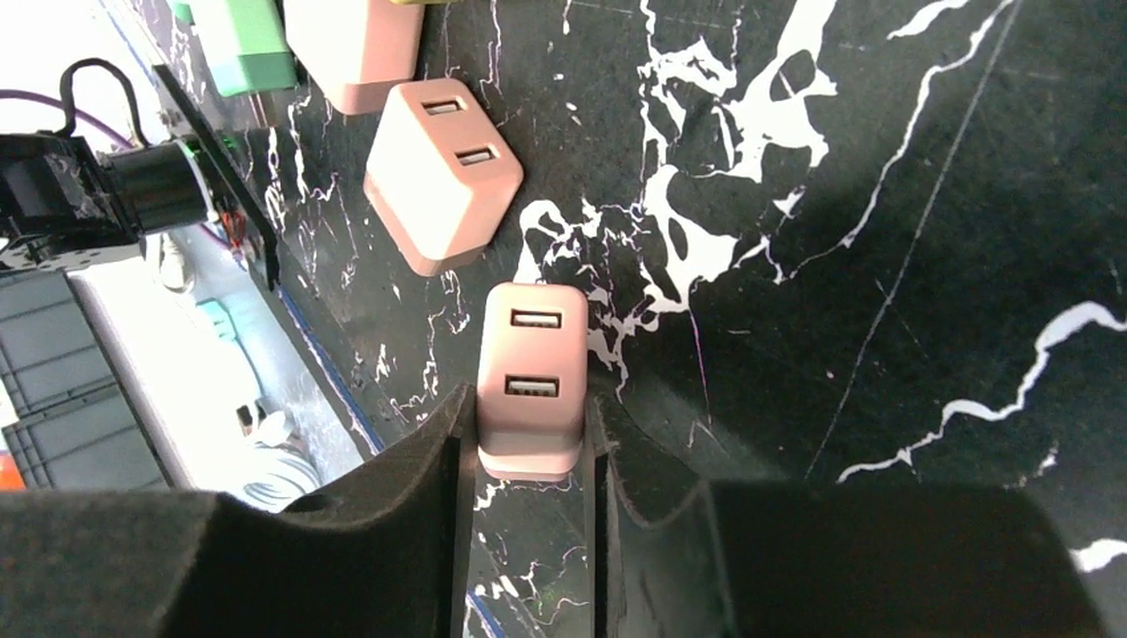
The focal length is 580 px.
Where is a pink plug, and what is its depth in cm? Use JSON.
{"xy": [533, 339], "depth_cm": 14.1}
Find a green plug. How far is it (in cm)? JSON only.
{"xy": [247, 53], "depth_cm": 24.0}
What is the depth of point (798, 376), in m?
0.124
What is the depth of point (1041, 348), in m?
0.089
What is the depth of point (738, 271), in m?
0.126
